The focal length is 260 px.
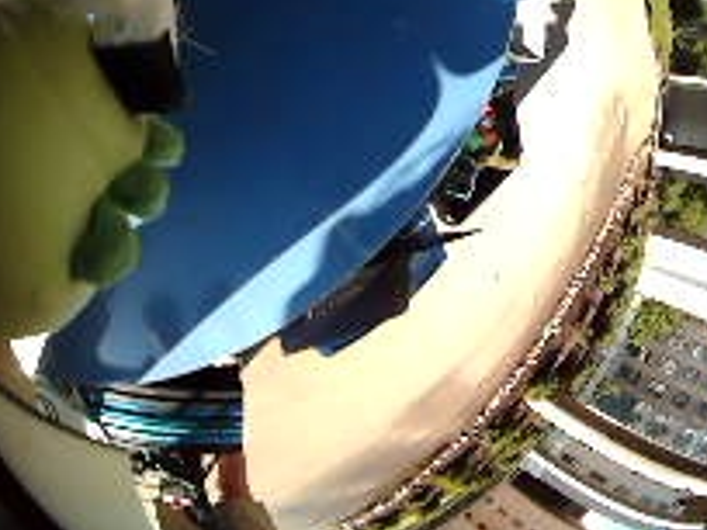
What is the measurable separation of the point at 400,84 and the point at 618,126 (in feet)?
15.548

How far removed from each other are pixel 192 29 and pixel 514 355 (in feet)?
12.965

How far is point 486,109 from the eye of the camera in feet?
2.634

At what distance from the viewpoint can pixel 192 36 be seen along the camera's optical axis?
0.343ft

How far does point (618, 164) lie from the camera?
2.776 m

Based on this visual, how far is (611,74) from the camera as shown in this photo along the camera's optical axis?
1.680m

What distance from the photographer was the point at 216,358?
0.773ft

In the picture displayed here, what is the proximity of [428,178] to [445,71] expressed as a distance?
0.348 ft

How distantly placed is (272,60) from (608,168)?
4.514 metres

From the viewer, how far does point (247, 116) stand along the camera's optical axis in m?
0.147

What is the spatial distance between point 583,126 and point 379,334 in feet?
8.794

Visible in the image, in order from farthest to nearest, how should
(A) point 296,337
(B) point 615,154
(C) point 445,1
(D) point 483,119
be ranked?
1. (B) point 615,154
2. (D) point 483,119
3. (A) point 296,337
4. (C) point 445,1

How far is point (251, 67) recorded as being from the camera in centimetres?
13.0

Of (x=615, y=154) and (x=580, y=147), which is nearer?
(x=580, y=147)

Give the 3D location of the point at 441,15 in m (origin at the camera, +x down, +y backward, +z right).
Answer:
(-0.215, -0.151, 0.075)

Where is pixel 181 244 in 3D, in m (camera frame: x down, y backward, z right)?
(-0.007, -0.173, -0.122)

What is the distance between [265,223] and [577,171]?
3.035 meters

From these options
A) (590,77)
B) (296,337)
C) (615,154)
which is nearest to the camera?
(296,337)

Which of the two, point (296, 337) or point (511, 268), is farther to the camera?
point (511, 268)

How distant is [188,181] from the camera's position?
0.505 ft

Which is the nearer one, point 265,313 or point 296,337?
point 265,313

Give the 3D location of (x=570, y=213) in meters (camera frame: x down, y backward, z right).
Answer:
(-0.391, -2.233, 2.323)

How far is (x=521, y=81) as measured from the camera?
1070 millimetres
